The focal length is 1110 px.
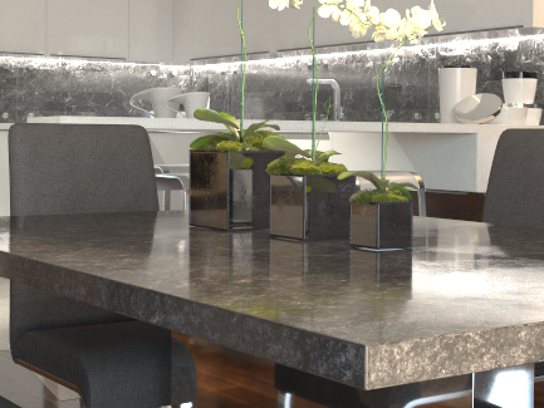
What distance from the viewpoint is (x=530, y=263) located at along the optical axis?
158 centimetres

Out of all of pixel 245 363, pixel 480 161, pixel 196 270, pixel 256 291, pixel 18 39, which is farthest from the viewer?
pixel 18 39

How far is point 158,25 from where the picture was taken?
26.8 ft

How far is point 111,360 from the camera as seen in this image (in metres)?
2.35

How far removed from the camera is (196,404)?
7.17 feet

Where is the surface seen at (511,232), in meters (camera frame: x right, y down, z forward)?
(0.46, 0.06, 2.07)

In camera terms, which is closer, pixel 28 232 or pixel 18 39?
pixel 28 232

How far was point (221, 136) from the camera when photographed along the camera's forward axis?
2.12 meters

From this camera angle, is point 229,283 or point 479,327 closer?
point 479,327

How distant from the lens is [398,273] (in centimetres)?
146

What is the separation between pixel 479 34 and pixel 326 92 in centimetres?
174

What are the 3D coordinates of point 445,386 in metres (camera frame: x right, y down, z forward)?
(0.25, 0.26, 1.56)

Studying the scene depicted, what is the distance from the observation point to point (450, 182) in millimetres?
5165

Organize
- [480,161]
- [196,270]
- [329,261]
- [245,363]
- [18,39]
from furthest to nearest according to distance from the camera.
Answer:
[18,39], [480,161], [245,363], [329,261], [196,270]

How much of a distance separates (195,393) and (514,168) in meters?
1.06

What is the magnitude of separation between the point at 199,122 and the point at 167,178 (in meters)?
0.30

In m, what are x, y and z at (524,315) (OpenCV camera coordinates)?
(0.26, 0.11, 1.11)

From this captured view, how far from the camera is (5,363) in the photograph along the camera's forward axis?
462cm

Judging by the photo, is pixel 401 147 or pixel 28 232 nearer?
pixel 28 232

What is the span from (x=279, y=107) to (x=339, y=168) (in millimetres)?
5736

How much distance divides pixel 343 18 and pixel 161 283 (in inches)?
32.2

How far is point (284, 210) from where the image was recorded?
6.35ft

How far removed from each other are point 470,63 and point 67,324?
3.76 metres
